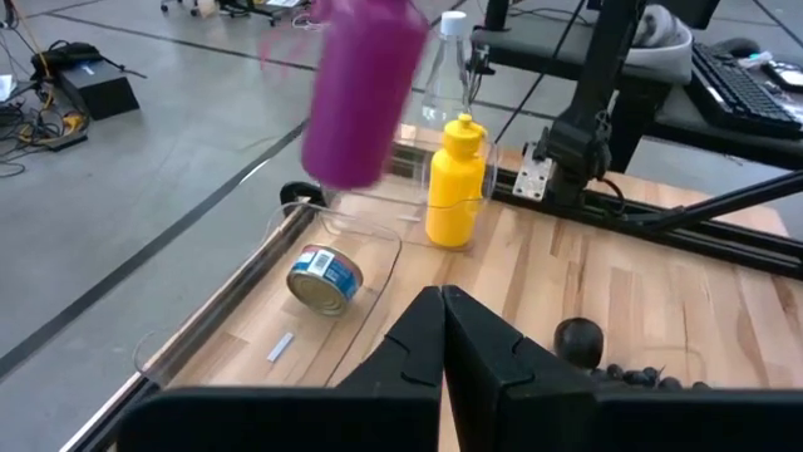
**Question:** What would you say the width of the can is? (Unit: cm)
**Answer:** 7.7cm

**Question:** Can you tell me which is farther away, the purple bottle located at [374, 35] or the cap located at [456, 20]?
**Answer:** The cap

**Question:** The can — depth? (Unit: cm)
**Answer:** 45.5cm

